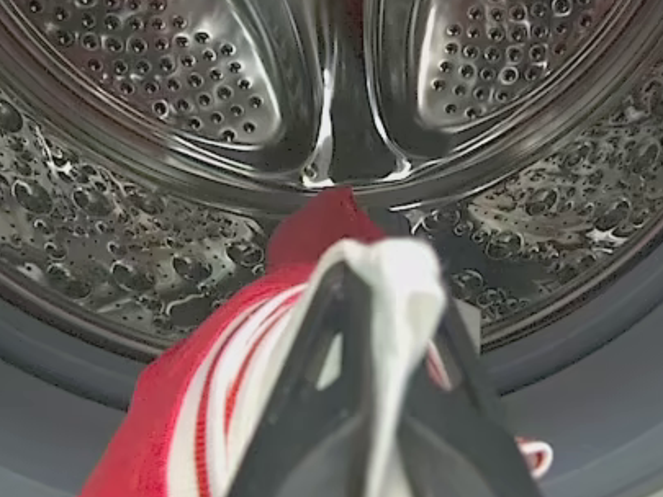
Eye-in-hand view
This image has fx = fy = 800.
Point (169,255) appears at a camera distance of 54 centimeters.
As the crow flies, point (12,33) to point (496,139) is 35 centimeters.
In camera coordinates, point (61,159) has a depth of 54 centimeters.
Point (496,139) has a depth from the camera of 59 centimeters.
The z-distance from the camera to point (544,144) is 56 centimeters.
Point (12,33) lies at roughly 57 centimeters from the camera.
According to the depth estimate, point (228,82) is 58 centimeters from the camera.
